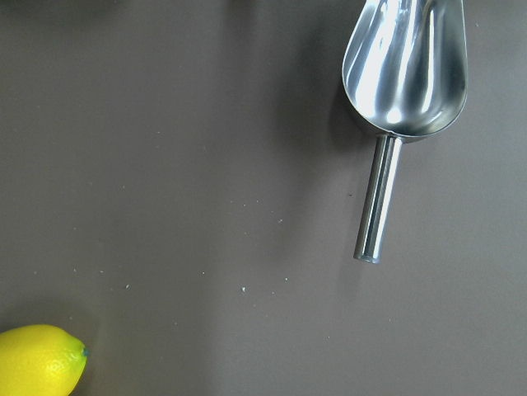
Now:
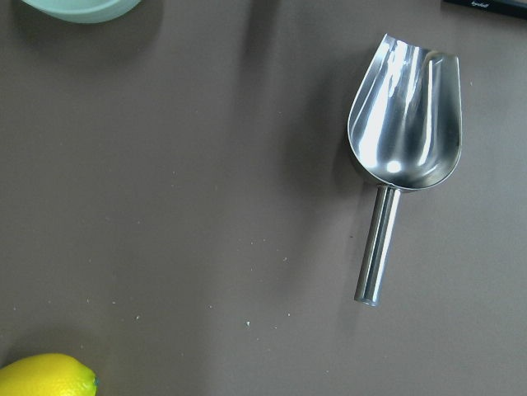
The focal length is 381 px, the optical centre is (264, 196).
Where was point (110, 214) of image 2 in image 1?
[93, 178]
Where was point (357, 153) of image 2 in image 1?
[354, 102]
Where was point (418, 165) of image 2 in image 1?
[421, 113]
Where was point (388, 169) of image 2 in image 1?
[388, 119]
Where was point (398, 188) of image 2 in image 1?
[398, 136]
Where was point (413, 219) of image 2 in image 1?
[417, 173]
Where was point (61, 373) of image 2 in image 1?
[46, 343]
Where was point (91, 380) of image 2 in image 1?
[80, 351]
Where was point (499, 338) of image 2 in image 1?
[511, 297]
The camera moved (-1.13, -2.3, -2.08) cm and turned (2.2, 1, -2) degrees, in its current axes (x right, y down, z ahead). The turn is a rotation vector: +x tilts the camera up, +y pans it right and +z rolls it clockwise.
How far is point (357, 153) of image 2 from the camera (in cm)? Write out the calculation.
Match in image 1: (354, 102)
Lens distortion: small
Without the rotation = (354, 102) rotated by (-2.2, -1, 2) degrees = (349, 121)
Parallax in y = 121 - 153 = -32 px
Pixels from centre = 121 - 196 = -75 px
Depth = (focal length · move down - pixels from centre · move ahead) / parallax = (381 · (-2.3) - (-75) · (-2.08)) / (-32) = (-876.3 - 156) / (-32) = -1032.3 / (-32) = 32.3 cm
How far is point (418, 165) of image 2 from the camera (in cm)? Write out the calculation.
Match in image 1: (421, 113)
Lens distortion: small
Without the rotation = (421, 113) rotated by (-2.2, -1, 2) degrees = (415, 134)
Parallax in y = 134 - 165 = -31 px
Pixels from centre = 134 - 196 = -62 px
Depth = (focal length · move down - pixels from centre · move ahead) / parallax = (381 · (-2.3) - (-62) · (-2.08)) / (-31) = (-876.3 - 128.96) / (-31) = -1005.26 / (-31) = 32.4 cm
